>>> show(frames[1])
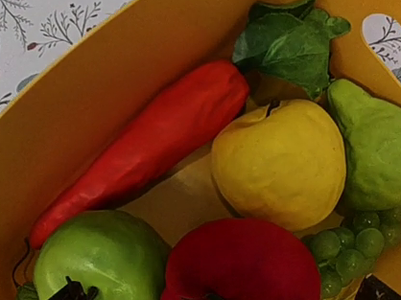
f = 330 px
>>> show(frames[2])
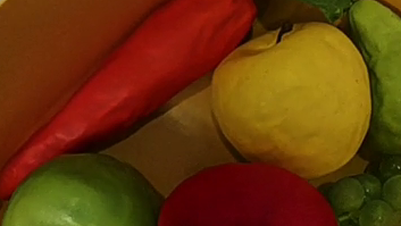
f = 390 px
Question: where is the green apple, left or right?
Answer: left

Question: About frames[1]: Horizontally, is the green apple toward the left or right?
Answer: left

